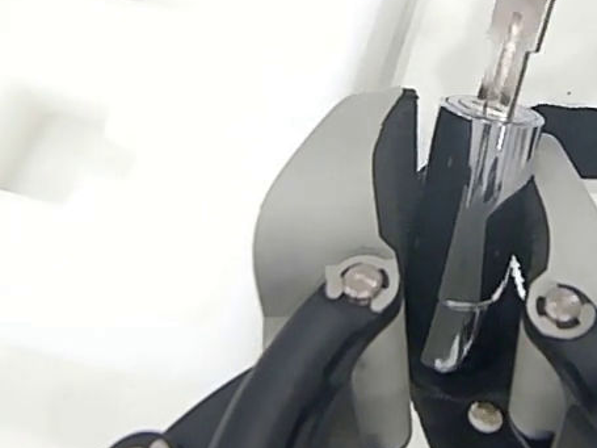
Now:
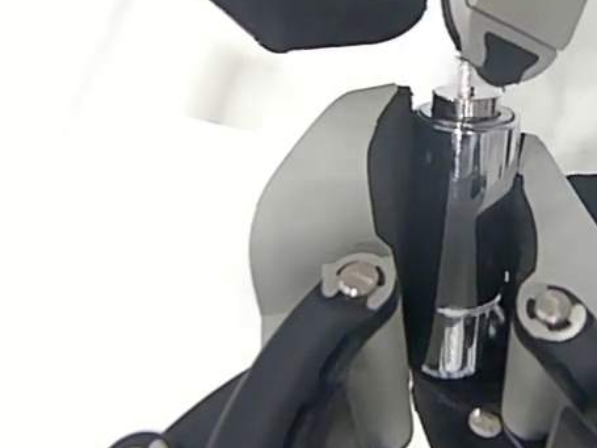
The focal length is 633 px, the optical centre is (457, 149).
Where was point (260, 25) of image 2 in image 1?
moved
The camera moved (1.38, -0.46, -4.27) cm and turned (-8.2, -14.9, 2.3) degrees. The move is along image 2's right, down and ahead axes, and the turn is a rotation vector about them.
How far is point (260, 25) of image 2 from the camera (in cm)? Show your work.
In image 1: it moved, so can't triangulate
Depth ≈ 11.4 cm
